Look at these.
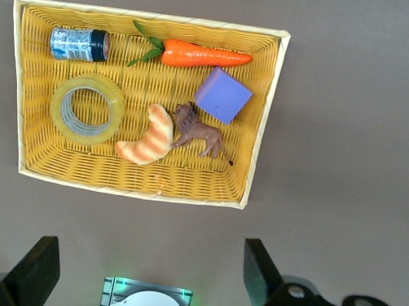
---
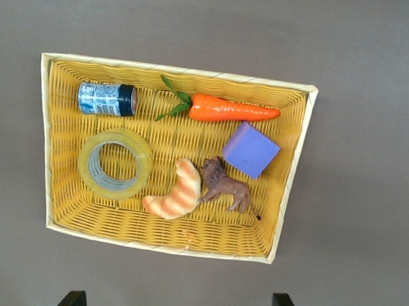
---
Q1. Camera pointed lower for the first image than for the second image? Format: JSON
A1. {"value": "yes"}

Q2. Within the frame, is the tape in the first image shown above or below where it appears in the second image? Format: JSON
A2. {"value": "above"}

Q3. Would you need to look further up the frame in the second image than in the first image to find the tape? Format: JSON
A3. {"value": "no"}

